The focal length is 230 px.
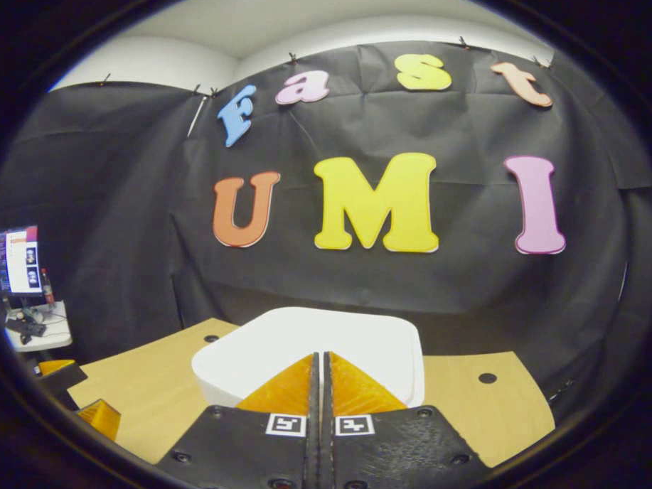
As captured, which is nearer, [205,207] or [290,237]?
[290,237]

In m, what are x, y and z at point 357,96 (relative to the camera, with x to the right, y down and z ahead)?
(0.102, -0.560, 0.594)

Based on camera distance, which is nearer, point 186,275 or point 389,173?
point 389,173

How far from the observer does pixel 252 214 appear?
0.751 metres

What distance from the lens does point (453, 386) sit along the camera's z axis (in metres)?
0.384

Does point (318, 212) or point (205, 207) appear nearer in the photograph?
point (318, 212)

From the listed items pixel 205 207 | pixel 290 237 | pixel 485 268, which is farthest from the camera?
pixel 205 207

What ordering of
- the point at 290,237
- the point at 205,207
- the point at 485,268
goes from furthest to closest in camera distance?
the point at 205,207
the point at 290,237
the point at 485,268

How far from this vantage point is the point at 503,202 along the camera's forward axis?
43.8 cm

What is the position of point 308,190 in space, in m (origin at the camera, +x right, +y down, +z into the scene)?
(-0.051, -0.187, 0.668)

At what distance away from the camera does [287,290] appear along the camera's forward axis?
0.700m

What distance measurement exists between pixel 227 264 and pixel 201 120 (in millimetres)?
897

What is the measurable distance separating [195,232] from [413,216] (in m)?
0.845

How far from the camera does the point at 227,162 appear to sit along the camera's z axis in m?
0.811

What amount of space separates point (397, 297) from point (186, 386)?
2.037 feet

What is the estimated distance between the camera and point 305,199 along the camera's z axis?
673 millimetres

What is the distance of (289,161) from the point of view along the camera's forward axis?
27.39 inches

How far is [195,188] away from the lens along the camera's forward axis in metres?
0.873

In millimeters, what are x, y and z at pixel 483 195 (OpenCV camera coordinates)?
(402, -150, 466)

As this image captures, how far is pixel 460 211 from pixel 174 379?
892mm

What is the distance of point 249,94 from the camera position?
785mm

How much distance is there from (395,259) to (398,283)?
0.240 ft

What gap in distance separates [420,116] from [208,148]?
89.3cm
